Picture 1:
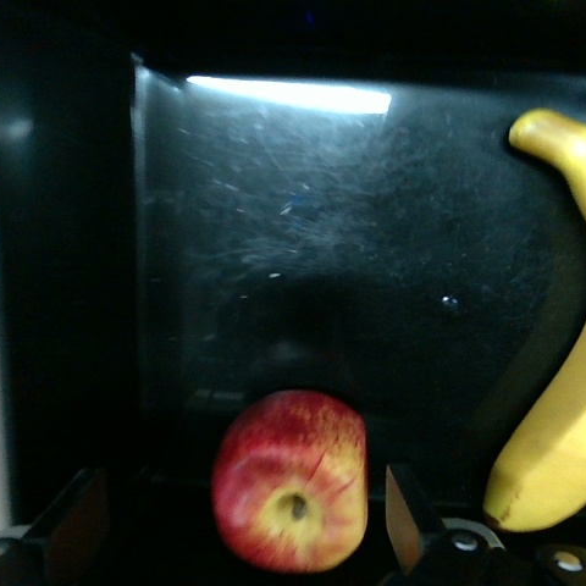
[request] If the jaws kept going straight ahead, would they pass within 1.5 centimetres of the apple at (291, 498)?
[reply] no
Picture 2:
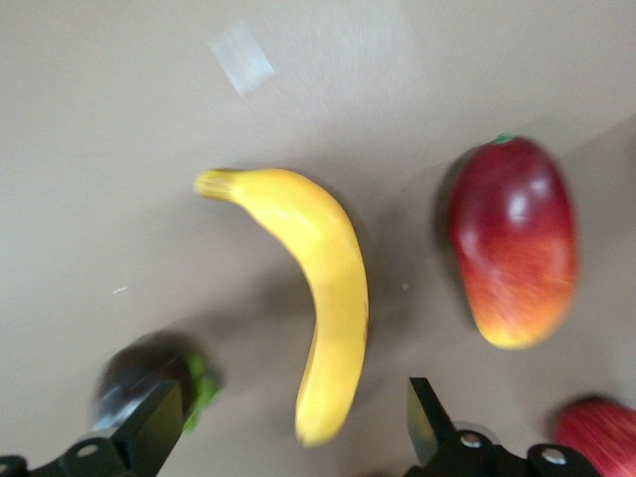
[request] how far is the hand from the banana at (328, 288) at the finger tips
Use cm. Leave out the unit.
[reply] 6.5
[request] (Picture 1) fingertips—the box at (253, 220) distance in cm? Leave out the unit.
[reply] 11.4
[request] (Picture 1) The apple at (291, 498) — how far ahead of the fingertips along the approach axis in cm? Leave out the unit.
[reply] 2.3
